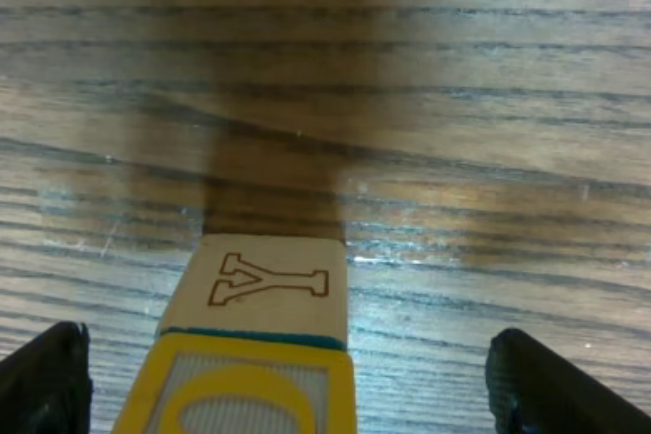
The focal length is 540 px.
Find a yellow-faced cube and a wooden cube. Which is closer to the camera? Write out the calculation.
Yellow-faced cube: at (232, 398), depth ≈ 7.2 cm
Wooden cube: at (262, 284), depth ≈ 9.4 cm
Compare the depths: 7.2 < 9.4
Closer to the camera: yellow-faced cube
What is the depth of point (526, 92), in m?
0.098
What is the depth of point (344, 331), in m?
0.084
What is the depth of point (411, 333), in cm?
11.7
